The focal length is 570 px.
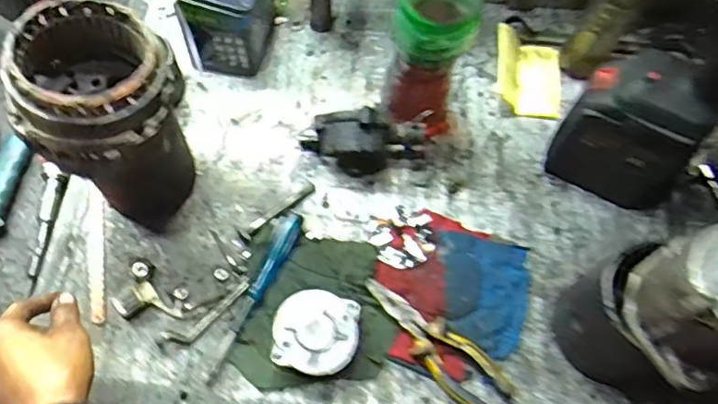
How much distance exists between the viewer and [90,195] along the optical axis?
25.45 inches

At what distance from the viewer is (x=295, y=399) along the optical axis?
56.8cm

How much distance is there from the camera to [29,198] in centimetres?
67.0

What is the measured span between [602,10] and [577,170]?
7.00 inches

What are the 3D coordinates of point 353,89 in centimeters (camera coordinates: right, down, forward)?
(-0.9, -14.7, 74.4)

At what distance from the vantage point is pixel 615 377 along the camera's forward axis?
0.595 m

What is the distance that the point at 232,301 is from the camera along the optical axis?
59.6cm

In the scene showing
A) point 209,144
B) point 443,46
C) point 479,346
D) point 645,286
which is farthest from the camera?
point 209,144

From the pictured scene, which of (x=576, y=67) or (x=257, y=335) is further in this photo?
(x=576, y=67)

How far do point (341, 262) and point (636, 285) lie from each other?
27.5 cm

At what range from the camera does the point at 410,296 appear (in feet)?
1.999

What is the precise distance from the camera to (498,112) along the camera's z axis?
2.396 feet

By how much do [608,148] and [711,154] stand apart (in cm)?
16.8

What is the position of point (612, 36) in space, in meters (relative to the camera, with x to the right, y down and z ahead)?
(0.297, -0.196, 0.702)

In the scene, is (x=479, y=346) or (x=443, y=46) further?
(x=479, y=346)

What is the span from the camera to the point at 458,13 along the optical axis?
1.885 feet

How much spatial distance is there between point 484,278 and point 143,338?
0.371m

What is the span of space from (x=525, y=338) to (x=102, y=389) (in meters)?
0.441

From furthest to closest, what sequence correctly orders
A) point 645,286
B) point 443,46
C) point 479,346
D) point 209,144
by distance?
point 209,144, point 479,346, point 443,46, point 645,286

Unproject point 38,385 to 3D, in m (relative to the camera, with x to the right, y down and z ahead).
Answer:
(-0.244, 0.140, 0.409)

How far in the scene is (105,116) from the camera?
42.4cm

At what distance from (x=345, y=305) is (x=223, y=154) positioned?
25.1 centimetres

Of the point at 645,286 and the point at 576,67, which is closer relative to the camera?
the point at 645,286
